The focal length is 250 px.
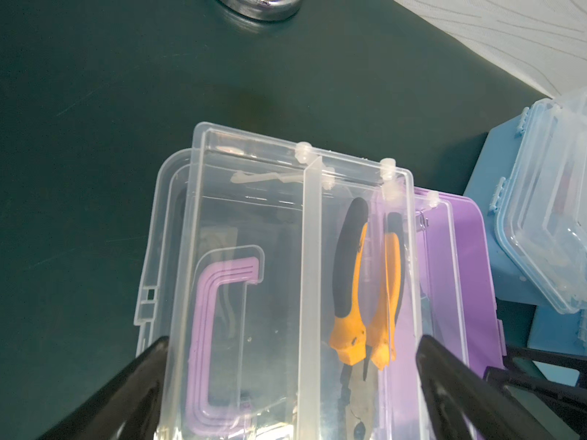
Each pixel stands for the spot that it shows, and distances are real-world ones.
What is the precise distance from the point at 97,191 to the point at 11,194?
0.161 ft

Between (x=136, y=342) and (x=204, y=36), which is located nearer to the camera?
(x=136, y=342)

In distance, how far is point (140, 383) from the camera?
77 mm

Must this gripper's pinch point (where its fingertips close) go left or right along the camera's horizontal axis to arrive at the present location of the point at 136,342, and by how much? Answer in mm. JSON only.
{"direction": "left", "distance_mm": 120}

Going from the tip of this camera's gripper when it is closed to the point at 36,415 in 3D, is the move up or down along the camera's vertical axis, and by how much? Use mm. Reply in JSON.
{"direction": "down", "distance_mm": 71}

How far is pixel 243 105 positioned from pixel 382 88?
8.02 inches

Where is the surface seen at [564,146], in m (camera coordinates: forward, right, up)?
(0.286, 0.323, 0.082)

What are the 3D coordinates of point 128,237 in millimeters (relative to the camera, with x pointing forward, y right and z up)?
(198, -132, -13)

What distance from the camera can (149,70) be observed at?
0.734 feet

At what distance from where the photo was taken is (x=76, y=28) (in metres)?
0.206

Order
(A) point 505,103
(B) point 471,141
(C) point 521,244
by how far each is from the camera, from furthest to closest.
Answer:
1. (A) point 505,103
2. (B) point 471,141
3. (C) point 521,244

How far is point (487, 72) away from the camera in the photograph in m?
0.463

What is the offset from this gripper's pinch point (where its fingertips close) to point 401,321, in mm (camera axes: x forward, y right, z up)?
(53, 64, -9)

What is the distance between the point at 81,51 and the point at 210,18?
12.3 centimetres

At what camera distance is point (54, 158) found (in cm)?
18.7

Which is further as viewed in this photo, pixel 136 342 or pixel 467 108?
pixel 467 108

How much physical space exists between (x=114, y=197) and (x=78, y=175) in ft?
0.092

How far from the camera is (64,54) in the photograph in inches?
7.85

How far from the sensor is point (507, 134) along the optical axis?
355 mm

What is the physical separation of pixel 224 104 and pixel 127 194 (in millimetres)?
120

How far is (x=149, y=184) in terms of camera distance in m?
0.210

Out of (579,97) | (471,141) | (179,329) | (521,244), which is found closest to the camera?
(179,329)

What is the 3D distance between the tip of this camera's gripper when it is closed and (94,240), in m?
0.182

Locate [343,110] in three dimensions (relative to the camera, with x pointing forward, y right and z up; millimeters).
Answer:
(305, 62, 128)

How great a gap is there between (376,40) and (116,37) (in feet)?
1.056

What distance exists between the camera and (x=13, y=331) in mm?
166

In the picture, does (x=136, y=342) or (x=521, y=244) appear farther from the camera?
(x=521, y=244)
